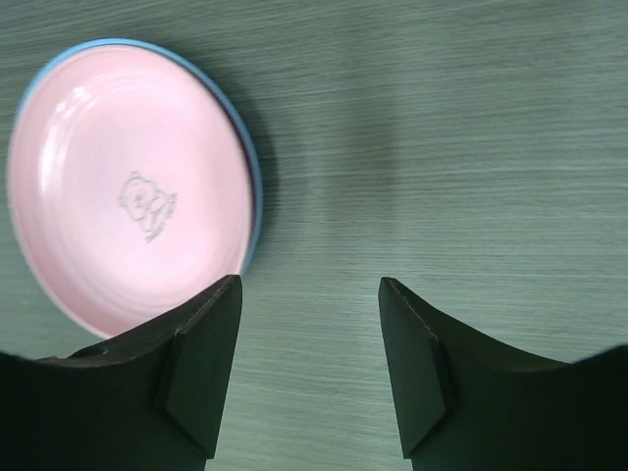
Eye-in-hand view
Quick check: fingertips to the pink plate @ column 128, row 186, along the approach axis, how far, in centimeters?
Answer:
12.0 cm
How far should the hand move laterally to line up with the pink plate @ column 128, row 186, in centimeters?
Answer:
13.2 cm to the left
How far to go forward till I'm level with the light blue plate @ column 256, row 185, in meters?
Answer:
0.091 m
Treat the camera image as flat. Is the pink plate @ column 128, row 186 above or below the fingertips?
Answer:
above
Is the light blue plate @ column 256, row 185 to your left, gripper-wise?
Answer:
yes
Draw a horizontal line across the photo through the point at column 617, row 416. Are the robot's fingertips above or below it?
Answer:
above
